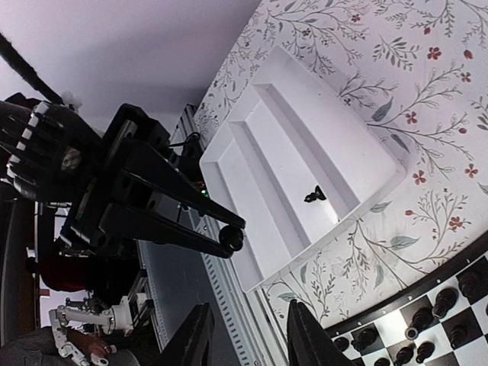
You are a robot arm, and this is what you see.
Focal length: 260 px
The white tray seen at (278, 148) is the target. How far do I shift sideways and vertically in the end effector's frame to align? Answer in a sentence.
The sideways and vertical offset from the gripper's axis to the white tray seen at (278, 148) is 4.9 cm right and 2.9 cm down.
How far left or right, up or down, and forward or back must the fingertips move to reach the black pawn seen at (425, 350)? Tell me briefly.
Roughly 16.1 cm right, 11.8 cm down and 1.8 cm forward.
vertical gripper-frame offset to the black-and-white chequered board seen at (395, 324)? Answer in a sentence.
The black-and-white chequered board seen at (395, 324) is 12.0 cm down.
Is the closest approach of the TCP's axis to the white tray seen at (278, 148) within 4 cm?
nope
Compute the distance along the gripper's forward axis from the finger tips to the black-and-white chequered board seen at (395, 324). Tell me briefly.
Estimated 5.6 cm.
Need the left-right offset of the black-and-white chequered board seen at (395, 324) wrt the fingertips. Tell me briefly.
For the black-and-white chequered board seen at (395, 324): 14.3 cm right.
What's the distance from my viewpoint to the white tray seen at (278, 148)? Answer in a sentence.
It's about 37.7 cm away.
